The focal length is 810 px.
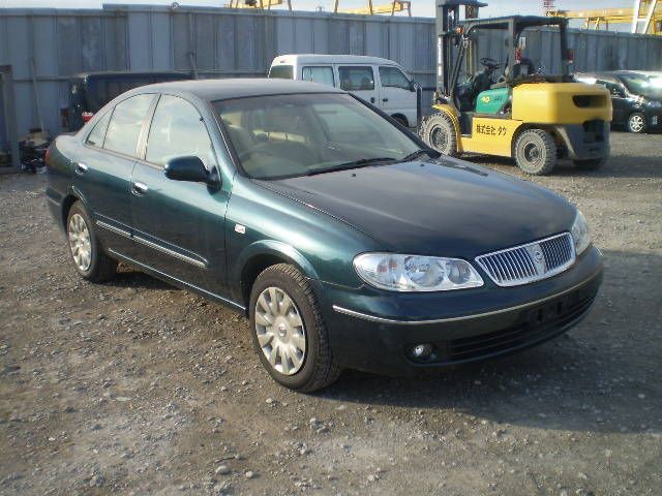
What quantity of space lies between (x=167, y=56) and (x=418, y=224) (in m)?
17.5

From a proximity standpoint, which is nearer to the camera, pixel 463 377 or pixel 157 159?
pixel 463 377

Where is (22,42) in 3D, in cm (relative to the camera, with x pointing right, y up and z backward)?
(-688, 457, -1812)

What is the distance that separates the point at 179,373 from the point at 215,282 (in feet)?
1.86

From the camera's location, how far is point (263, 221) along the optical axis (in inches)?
171

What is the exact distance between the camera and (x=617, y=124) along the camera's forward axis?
19891 millimetres

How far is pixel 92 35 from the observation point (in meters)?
19.1

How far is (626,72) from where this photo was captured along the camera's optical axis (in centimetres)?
2000

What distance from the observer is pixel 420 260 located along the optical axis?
383 cm

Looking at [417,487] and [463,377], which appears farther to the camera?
[463,377]

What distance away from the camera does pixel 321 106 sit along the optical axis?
5453 mm

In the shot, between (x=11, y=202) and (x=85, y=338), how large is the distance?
640cm

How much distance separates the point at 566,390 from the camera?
4195 millimetres

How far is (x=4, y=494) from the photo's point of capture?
3.37 metres

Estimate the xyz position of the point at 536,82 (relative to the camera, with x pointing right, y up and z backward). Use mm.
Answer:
(3200, 2588, -12680)

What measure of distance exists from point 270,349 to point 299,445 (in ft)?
2.63

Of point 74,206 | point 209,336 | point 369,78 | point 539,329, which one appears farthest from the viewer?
point 369,78

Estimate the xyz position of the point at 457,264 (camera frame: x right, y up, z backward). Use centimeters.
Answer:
(60, -8, -385)

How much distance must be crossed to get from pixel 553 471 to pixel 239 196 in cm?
223

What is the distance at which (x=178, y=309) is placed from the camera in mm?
5742

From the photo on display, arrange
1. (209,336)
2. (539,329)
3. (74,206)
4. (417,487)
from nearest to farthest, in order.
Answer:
1. (417,487)
2. (539,329)
3. (209,336)
4. (74,206)

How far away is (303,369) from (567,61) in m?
11.0

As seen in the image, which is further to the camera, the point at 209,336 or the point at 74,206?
the point at 74,206
